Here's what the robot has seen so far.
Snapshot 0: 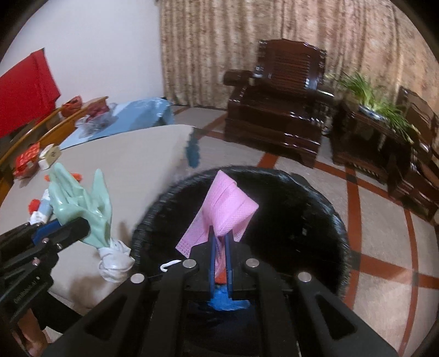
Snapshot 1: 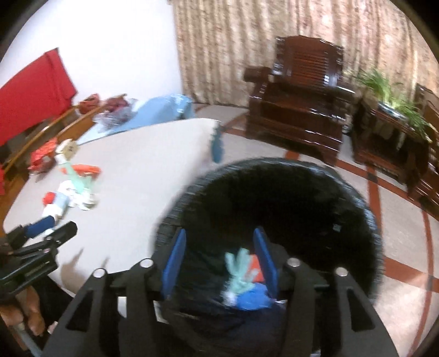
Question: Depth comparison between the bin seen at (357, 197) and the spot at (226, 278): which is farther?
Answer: The spot at (226, 278).

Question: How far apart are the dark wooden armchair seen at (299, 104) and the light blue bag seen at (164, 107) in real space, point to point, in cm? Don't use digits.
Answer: Ninety-seven centimetres.

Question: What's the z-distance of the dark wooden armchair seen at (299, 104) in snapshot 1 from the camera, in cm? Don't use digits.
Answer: One hundred eight centimetres.

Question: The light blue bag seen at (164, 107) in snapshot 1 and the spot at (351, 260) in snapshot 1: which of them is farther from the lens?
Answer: The light blue bag seen at (164, 107) in snapshot 1.

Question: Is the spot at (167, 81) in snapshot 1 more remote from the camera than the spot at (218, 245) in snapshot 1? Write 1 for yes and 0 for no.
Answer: 1

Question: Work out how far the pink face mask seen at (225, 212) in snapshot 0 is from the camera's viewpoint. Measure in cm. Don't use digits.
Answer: Twelve centimetres.

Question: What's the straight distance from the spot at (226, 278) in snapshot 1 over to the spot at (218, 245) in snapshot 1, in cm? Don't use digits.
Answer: Nine centimetres.

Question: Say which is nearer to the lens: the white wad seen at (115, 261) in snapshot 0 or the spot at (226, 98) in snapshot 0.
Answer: The white wad seen at (115, 261) in snapshot 0.

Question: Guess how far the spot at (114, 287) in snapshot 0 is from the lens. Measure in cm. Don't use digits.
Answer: Nineteen centimetres.

